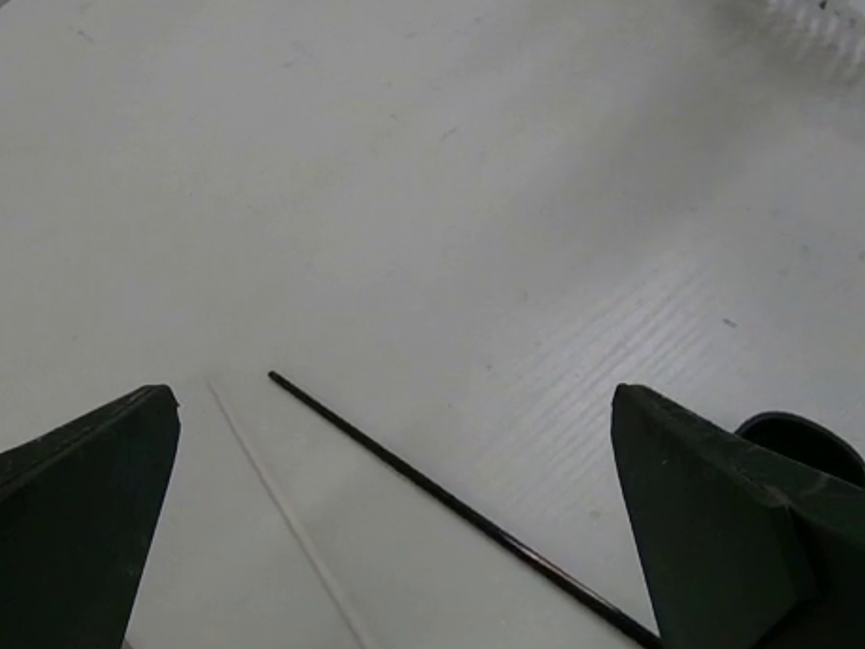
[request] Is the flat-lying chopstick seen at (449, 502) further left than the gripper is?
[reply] no
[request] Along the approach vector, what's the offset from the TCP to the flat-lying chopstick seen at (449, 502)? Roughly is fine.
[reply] 4 cm in the pointing direction.
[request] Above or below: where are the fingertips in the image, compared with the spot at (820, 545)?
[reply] The fingertips appear above the spot at (820, 545) in the image.
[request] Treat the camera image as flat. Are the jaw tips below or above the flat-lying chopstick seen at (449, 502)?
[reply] The jaw tips appear above the flat-lying chopstick seen at (449, 502) in the camera image.
